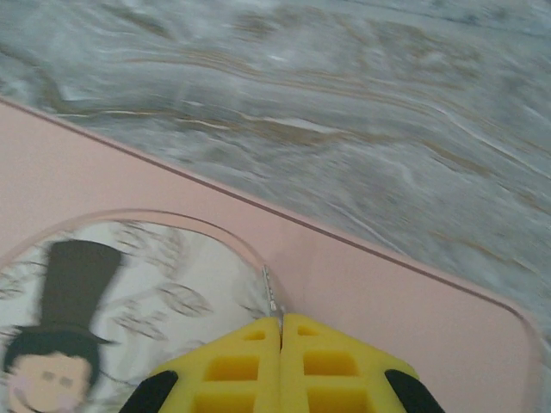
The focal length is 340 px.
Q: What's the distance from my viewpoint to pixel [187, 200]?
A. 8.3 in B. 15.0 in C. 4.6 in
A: A
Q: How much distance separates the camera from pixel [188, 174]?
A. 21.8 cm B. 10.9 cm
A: A
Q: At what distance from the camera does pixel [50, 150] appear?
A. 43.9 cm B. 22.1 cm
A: B
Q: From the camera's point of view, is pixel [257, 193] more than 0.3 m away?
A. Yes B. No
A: B
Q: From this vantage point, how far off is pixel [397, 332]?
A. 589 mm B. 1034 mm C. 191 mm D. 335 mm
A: C
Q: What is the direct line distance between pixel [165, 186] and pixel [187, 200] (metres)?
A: 0.017 m
